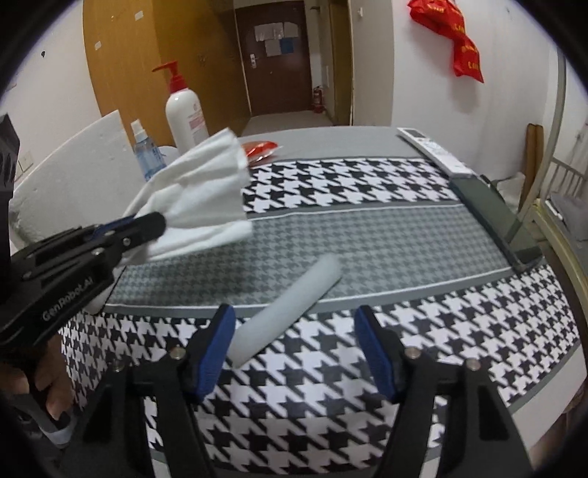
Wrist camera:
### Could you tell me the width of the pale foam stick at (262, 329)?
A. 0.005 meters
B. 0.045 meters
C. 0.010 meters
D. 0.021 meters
D. 0.021 meters

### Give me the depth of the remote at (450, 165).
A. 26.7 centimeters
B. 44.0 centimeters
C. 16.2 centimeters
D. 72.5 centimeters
A. 26.7 centimeters

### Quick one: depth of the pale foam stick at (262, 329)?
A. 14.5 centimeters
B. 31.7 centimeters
A. 14.5 centimeters

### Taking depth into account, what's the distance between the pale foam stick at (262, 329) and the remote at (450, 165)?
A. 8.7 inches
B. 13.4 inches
B. 13.4 inches

